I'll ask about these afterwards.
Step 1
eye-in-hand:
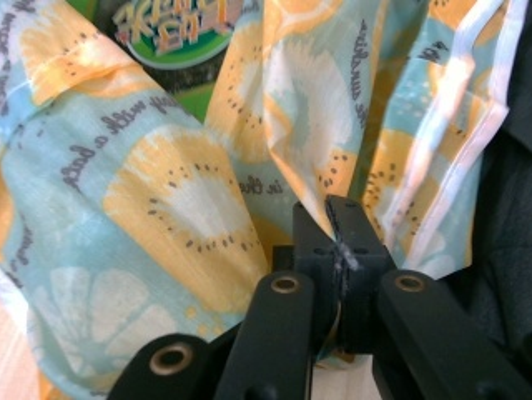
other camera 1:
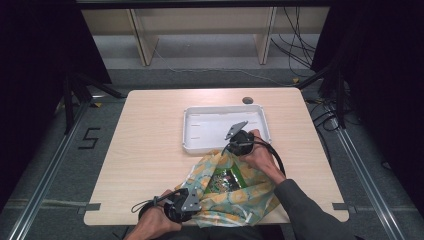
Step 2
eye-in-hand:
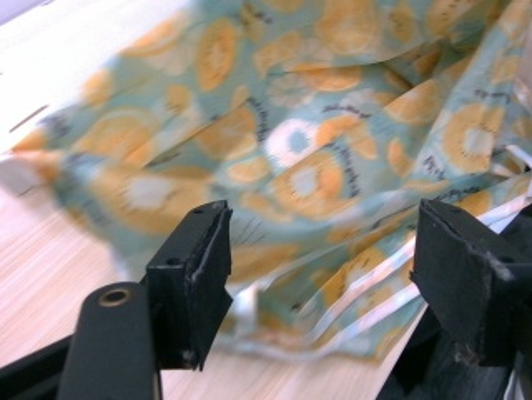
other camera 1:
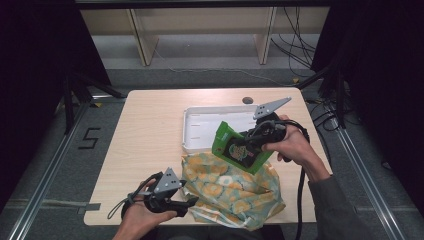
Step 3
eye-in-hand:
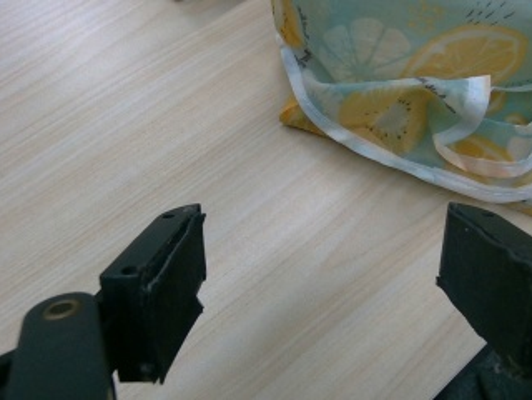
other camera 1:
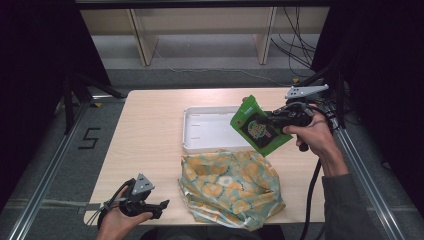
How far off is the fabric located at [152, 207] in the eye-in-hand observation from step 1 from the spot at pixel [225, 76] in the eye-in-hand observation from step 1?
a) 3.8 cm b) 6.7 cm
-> b
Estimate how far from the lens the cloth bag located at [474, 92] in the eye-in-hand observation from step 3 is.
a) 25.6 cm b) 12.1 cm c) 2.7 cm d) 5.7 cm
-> b
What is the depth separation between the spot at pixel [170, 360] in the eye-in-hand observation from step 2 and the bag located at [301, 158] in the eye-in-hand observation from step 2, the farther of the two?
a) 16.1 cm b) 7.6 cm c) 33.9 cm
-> a
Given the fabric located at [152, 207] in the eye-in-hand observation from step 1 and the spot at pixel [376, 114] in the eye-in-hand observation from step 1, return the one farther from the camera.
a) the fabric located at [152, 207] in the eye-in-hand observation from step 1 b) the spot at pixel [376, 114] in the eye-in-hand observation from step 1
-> b
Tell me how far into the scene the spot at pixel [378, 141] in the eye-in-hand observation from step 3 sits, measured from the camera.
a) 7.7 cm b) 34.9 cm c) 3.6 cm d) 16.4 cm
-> d
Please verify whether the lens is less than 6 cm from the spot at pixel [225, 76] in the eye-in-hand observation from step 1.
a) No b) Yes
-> a
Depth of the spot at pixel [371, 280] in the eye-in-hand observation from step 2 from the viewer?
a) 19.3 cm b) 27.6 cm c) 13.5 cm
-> a
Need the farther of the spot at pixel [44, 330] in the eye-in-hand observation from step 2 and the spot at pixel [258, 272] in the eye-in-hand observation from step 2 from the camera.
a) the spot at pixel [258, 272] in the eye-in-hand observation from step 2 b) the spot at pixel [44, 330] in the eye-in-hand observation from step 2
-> b
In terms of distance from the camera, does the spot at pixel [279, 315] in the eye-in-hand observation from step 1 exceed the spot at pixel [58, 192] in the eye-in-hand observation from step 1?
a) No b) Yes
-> a
